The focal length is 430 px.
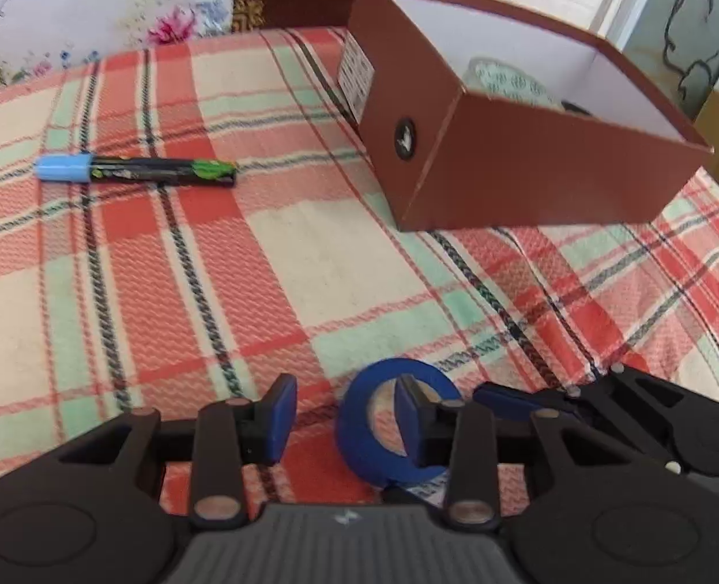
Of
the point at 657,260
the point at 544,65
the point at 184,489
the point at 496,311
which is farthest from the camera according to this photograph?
the point at 544,65

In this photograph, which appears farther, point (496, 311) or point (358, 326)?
point (496, 311)

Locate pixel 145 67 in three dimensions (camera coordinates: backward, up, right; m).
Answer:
(-0.302, 0.194, -0.184)

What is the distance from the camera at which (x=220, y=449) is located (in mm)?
77

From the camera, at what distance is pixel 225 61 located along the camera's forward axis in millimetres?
325

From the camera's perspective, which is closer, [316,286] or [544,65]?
[316,286]

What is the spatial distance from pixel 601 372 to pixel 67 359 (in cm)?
28.3

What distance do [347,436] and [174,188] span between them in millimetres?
175

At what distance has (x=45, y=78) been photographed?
277mm

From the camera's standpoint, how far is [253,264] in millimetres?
216

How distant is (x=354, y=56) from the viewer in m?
0.289

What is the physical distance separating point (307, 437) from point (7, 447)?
13.6 centimetres

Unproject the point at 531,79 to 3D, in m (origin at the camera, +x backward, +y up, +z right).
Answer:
(-0.296, 0.169, 0.139)

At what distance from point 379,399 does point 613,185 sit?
0.228m

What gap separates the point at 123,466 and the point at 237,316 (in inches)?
5.17

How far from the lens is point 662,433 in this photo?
0.459 feet

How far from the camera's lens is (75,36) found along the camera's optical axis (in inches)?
11.33

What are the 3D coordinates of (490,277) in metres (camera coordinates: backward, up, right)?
(-0.247, 0.009, 0.078)

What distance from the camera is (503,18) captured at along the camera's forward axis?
31.1 centimetres

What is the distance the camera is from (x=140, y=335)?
0.585 ft

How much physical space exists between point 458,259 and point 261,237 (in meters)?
0.116

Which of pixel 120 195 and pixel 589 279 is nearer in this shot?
pixel 120 195

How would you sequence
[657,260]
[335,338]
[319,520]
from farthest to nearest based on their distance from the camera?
[657,260], [335,338], [319,520]
